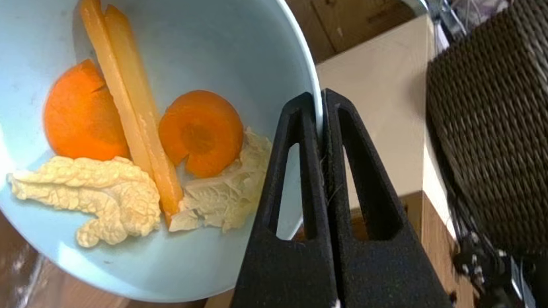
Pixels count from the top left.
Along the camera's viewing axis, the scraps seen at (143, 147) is 0.17 metres out.
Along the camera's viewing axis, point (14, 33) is 0.15 metres out.
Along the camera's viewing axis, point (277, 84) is 0.15 metres out.
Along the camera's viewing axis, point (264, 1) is 0.13 metres out.
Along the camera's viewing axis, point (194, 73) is 0.18 metres out.
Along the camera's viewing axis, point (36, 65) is 0.16 metres out.
